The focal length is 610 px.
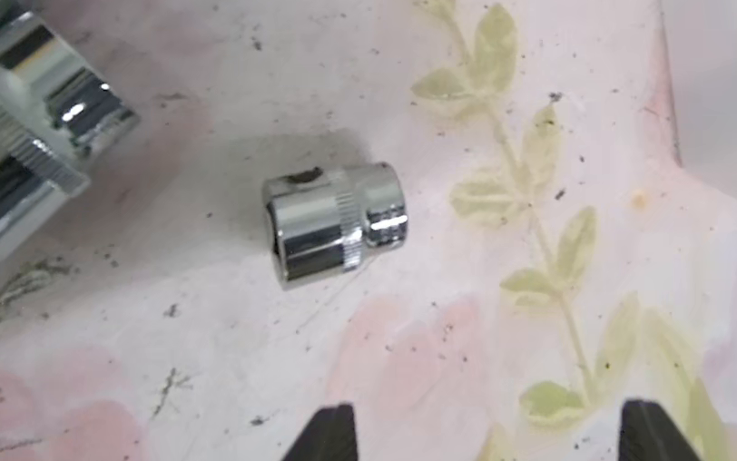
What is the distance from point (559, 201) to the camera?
18.5cm

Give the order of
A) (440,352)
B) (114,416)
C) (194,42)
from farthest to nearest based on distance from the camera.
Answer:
(440,352) → (114,416) → (194,42)

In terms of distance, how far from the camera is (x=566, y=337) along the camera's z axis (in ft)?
0.657

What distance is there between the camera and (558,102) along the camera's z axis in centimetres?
17.5

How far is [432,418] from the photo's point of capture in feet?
0.631

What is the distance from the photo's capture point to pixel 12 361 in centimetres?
15.4

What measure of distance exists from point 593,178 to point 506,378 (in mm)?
64

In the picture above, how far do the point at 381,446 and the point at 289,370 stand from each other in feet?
0.120

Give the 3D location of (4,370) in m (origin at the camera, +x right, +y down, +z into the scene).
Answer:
(-0.074, 0.025, 0.154)

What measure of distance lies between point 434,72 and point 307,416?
9.1cm

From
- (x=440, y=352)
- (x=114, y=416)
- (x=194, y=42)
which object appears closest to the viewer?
(x=194, y=42)

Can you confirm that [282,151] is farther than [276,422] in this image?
No

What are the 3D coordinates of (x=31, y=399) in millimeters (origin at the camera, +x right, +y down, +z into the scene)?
(-70, 31, 157)

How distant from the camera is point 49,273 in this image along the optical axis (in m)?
0.150

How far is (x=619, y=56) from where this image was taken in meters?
0.177

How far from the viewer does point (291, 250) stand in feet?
0.455

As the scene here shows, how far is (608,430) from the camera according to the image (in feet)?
0.714

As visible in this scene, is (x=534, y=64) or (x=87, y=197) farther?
(x=534, y=64)

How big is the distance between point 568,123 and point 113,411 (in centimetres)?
13.5

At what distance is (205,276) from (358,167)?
0.140 feet

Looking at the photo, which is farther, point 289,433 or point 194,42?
point 289,433

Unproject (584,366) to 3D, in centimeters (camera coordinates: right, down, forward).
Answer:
(7.3, 4.2, 20.6)
